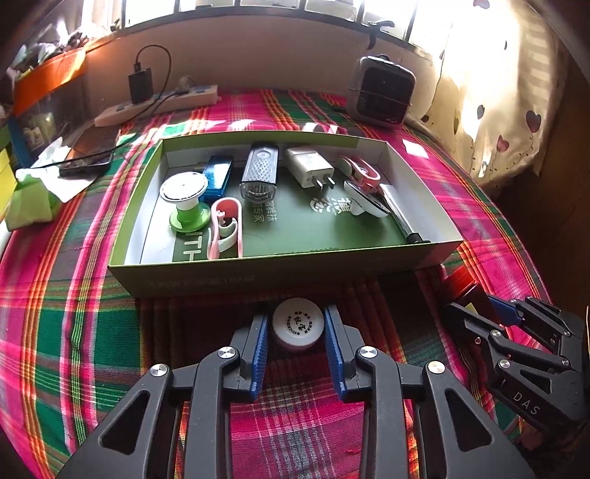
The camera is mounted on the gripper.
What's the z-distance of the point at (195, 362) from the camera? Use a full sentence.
The range from the camera to the point at (195, 362) is 0.105 metres.
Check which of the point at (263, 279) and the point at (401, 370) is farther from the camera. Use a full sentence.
Of the two, the point at (263, 279) and the point at (401, 370), the farther is the point at (263, 279).
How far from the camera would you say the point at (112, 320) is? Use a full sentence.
The distance between the camera and the point at (112, 320) comes out to 0.106 metres.
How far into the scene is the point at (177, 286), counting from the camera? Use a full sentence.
The point at (177, 286) has a depth from the camera of 0.114 metres.
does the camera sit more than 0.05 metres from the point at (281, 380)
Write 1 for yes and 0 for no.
1
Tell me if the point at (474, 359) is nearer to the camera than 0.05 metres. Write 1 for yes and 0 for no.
0
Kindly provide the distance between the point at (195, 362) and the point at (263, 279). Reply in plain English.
Straight-line distance, the point at (195, 362) to the point at (263, 279): 0.061 metres.
